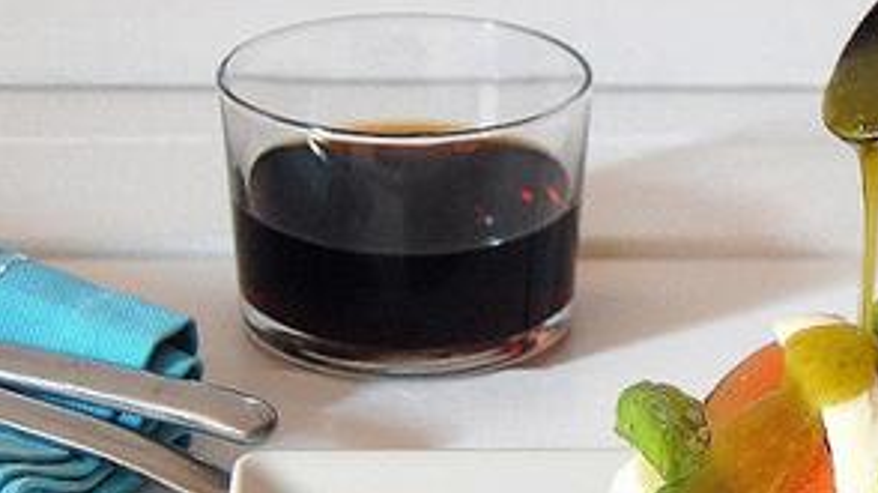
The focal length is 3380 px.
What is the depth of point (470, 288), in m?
0.729
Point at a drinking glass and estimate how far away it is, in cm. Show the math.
Location: (404, 189)
Edges: (219, 88), (571, 276)
Span in the image = √((571 - 219)² + (276 - 88)²) = 399 px
Actual span ≈ 8.7 cm
Distance = focal length × actual span / span in the image = 3380 × 8.7 / 399 = 73.7 cm
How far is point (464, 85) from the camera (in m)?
0.804
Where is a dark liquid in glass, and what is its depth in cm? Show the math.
Location: (407, 243)
Edges: (237, 240), (574, 246)
Span in the image = √((574 - 237)² + (246 - 240)²) = 337 px
Actual span ≈ 7.3 cm
Distance = focal length × actual span / span in the image = 3380 × 7.3 / 337 = 73.2 cm
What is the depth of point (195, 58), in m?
0.887
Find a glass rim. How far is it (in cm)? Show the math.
Location: (407, 135)
Edges: (216, 82), (592, 79)
Span in the image = √((592 - 216)² + (82 - 79)²) = 376 px
Actual span ≈ 8.3 cm
Distance = focal length × actual span / span in the image = 3380 × 8.3 / 376 = 74.6 cm
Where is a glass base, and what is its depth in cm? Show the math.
Location: (401, 357)
Edges: (255, 342), (553, 345)
Span in the image = √((553 - 255)² + (345 - 342)²) = 298 px
Actual span ≈ 6.6 cm
Distance = focal length × actual span / span in the image = 3380 × 6.6 / 298 = 74.9 cm
